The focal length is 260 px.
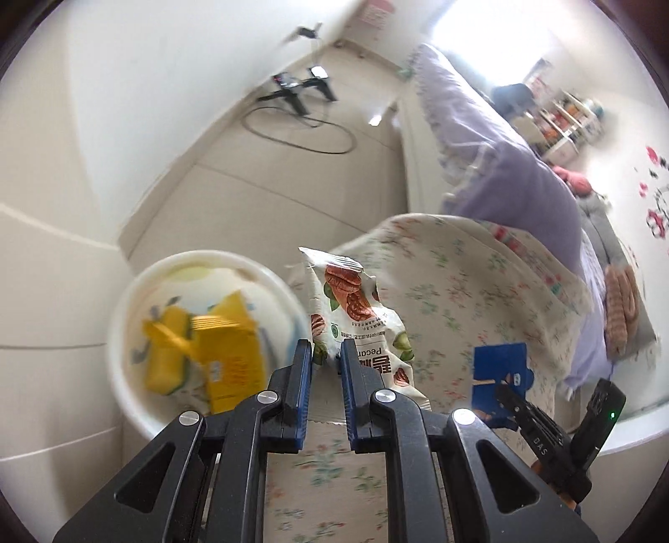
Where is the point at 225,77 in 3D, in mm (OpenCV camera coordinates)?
(-281, -565, 500)

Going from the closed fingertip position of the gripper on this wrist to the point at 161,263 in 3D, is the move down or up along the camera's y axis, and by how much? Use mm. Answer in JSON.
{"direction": "up", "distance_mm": 51}

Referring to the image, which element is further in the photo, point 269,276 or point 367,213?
point 367,213

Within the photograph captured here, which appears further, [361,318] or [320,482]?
[320,482]

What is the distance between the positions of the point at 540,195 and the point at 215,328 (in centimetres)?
43.5

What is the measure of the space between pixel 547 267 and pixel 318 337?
1.250 feet

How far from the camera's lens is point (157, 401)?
207 millimetres

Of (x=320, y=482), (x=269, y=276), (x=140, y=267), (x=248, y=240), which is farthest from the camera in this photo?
(x=248, y=240)

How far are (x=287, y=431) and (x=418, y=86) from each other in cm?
135.5

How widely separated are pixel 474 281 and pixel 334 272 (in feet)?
0.950

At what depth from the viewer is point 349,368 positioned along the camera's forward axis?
9.5 centimetres

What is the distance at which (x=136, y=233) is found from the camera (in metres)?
0.455

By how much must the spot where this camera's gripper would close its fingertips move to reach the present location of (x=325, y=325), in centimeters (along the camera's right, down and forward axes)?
(0.0, -1.0, 1.1)

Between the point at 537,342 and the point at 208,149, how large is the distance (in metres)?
0.981

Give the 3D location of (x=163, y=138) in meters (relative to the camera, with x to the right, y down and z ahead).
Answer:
(-0.350, -0.306, 0.402)

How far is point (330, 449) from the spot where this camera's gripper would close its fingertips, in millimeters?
127

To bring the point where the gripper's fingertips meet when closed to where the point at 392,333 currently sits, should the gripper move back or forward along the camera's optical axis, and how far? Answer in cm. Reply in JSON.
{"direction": "forward", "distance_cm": 2.3}

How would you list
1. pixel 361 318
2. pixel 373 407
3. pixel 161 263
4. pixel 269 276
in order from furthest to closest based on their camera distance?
pixel 269 276 → pixel 161 263 → pixel 361 318 → pixel 373 407

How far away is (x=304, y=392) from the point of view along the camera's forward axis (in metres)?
0.083

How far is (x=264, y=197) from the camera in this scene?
68.0cm

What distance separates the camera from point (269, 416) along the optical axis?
0.233 ft

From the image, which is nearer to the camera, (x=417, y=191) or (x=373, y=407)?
(x=373, y=407)

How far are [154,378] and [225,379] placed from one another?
0.077 metres

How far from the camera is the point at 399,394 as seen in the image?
7.7 cm

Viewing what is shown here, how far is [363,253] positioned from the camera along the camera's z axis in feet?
0.996

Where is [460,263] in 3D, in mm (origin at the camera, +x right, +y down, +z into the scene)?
(195, -26, 341)

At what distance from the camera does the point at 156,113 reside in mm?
323
